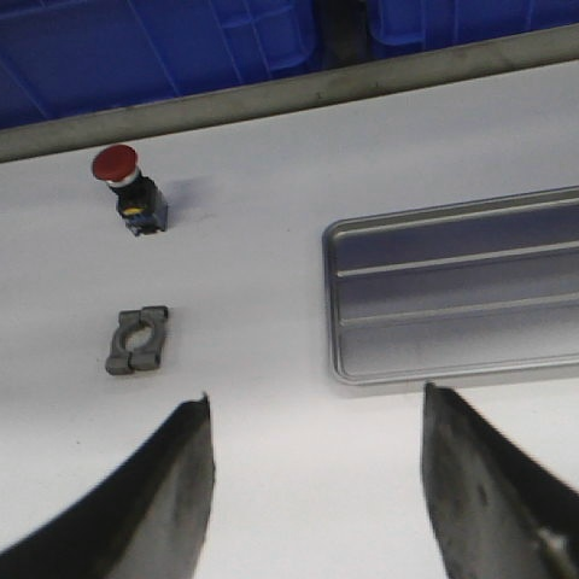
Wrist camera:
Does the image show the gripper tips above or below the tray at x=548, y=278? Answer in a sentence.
The gripper tips appear below the tray at x=548, y=278 in the image.
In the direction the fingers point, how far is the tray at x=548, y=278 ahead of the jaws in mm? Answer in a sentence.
Counting only the direction the gripper points, the tray at x=548, y=278 is ahead of the jaw tips by 298 millimetres.
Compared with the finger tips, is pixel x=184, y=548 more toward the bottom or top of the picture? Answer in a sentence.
Pixel x=184, y=548 is closer to the bottom edge than the finger tips.
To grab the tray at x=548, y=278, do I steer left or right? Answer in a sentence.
The lateral correction needed for the tray at x=548, y=278 is to the right.
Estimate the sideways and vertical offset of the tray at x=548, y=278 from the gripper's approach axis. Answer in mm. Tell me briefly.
Go 166 millimetres right and 79 millimetres down.
